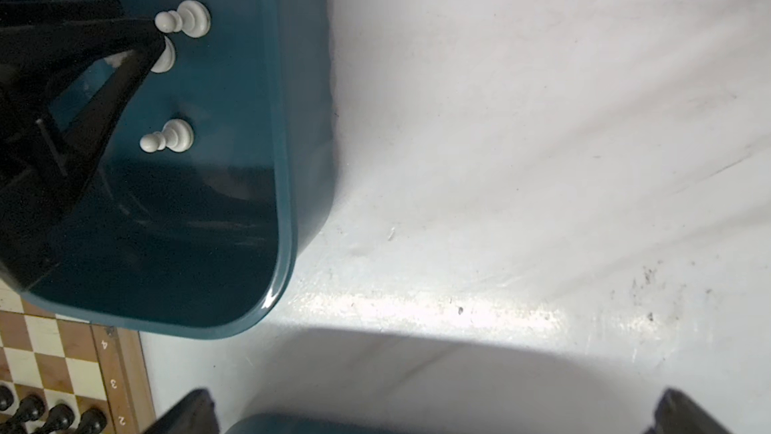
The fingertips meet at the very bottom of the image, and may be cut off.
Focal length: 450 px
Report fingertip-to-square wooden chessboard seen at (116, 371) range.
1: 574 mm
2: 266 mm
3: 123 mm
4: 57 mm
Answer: 2: 266 mm
